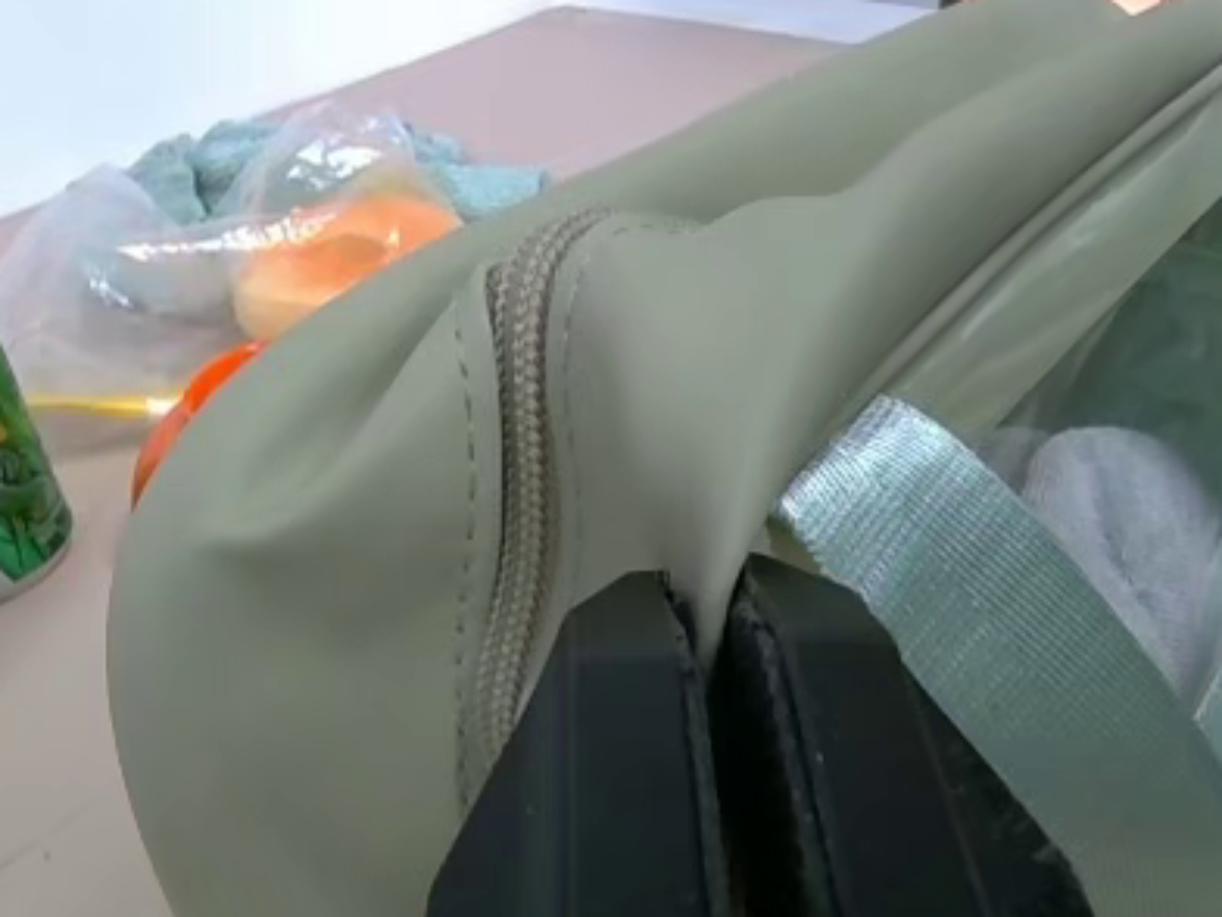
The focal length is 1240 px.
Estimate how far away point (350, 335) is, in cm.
13.4
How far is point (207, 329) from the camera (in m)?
0.433
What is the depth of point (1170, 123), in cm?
13.3
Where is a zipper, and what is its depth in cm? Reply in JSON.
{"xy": [522, 282], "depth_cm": 11.7}
